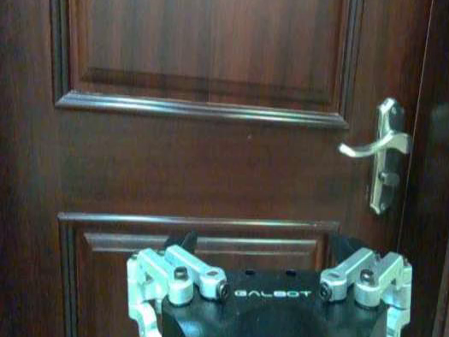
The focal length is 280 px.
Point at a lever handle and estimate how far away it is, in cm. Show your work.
Pixel: (397, 140)
Edge pixels: (338, 147), (411, 140)
Size in the image = √((411 − 338)² + (147 − 140)²) = 73 px
Real size ≈ 11.1 cm
Distance = focal length × real size ÷ size in the image = 280 × 11.1 ÷ 73 = 42.6 cm
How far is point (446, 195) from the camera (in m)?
0.386
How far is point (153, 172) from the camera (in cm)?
41.5
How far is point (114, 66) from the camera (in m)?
0.391
